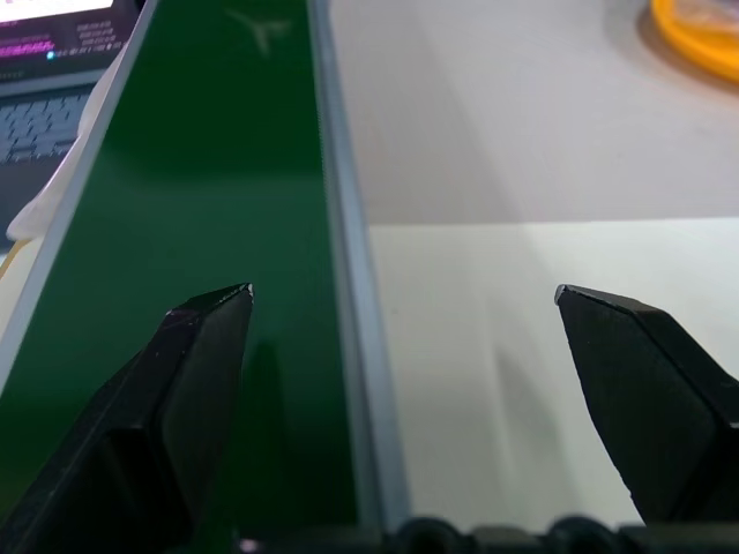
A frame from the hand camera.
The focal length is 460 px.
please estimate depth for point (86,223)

Estimated at 12.9 centimeters.

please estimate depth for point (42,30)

Estimated at 39.6 centimeters.

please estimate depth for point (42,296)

Estimated at 11.6 centimeters.

